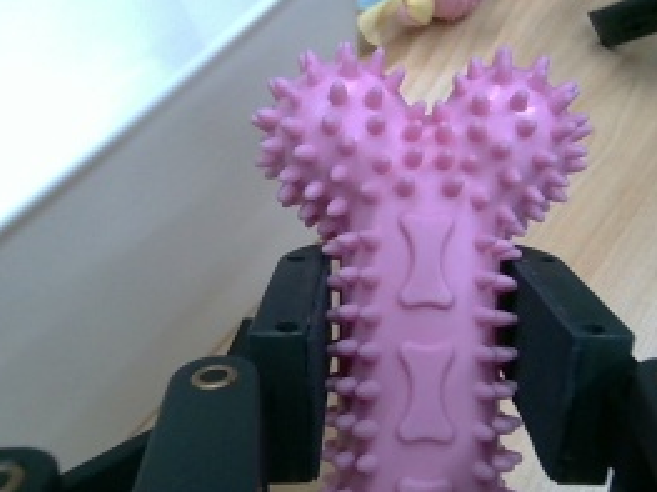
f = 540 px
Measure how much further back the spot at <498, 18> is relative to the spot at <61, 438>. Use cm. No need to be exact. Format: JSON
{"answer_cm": 15}

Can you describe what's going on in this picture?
A dark two-jawed gripper is holding a pink, bone-shaped toy covered in soft-looking spikes. Behind it is a light wood-grain surface beside a pale wall or panel, with part of a yellow and pink item at the top edge.

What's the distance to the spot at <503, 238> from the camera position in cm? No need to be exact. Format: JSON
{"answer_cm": 9}

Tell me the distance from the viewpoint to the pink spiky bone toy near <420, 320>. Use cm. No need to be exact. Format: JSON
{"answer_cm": 8}

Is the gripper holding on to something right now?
Yes, its two dark jaws are closed around a pink toy.

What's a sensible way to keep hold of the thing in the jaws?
Grip it by the straight shaft with steady, moderate pressure, since the knobs leave an uneven surface for the jaws.

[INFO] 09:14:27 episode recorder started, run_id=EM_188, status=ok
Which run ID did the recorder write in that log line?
The run ID in the log line is EM_188.

